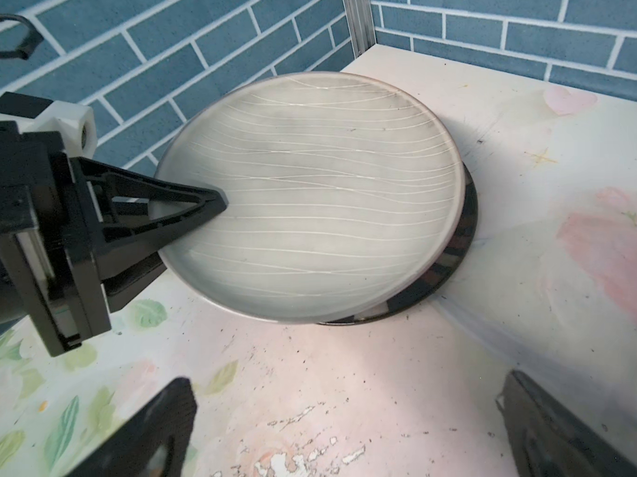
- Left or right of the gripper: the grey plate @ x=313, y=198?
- left
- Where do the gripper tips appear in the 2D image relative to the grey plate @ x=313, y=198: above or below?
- below
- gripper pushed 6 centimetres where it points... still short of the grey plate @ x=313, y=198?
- yes
